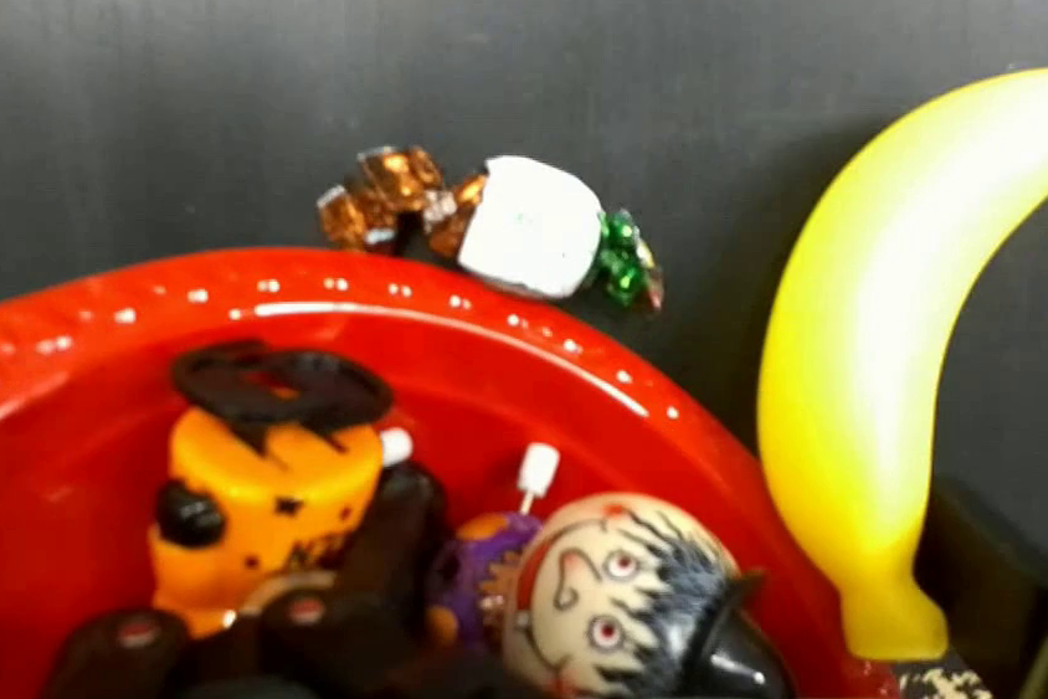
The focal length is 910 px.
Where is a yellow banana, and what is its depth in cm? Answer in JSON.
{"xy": [854, 353], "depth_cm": 14.3}
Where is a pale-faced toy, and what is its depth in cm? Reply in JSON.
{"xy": [609, 594], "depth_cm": 12.9}
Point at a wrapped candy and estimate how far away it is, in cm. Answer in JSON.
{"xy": [533, 229], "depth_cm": 15.2}
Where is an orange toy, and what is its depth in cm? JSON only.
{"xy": [263, 494], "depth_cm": 11.9}
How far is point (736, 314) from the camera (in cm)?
17.3
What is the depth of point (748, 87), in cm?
16.1
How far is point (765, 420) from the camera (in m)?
0.15
